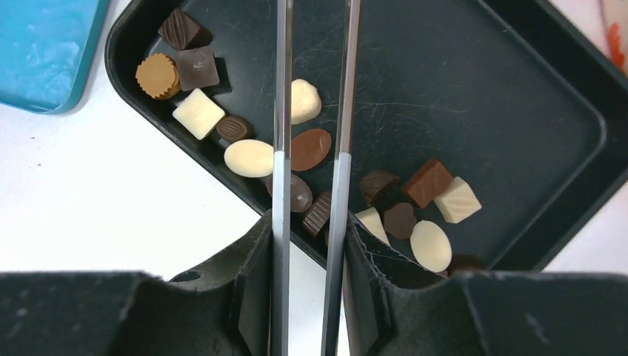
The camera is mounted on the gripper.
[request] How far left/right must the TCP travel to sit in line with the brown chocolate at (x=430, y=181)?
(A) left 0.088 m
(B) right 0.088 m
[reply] (B)
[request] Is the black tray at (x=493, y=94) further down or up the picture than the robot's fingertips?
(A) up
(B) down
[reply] (A)
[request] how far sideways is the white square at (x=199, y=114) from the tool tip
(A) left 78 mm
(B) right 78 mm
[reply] (A)
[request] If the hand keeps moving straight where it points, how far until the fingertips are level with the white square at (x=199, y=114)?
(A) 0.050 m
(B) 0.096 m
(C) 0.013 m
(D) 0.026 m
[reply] (B)
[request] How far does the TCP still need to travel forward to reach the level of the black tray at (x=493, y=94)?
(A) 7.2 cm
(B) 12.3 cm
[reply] (B)
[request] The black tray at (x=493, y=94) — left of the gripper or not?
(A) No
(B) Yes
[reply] (A)
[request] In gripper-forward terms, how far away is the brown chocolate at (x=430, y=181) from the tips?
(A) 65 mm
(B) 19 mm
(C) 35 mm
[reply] (A)
